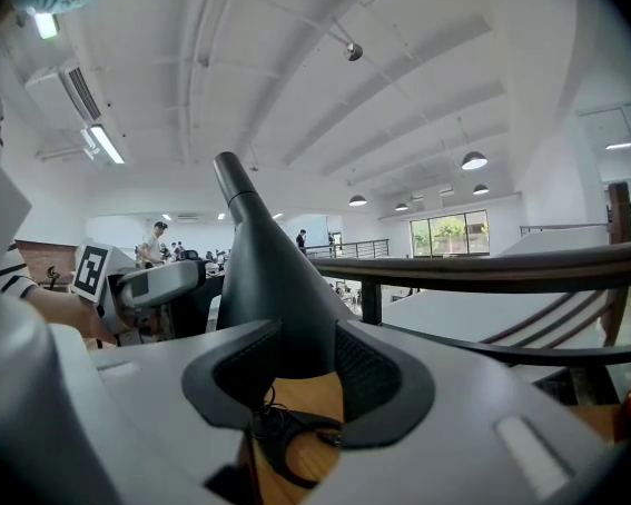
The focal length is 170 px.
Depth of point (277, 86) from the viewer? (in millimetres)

1928 millimetres

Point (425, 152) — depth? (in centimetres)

380.6 centimetres

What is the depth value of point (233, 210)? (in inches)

6.7 inches

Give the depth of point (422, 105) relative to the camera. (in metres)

2.309 metres

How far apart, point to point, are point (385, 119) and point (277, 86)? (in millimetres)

2403 millimetres

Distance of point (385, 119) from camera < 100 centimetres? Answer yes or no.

no

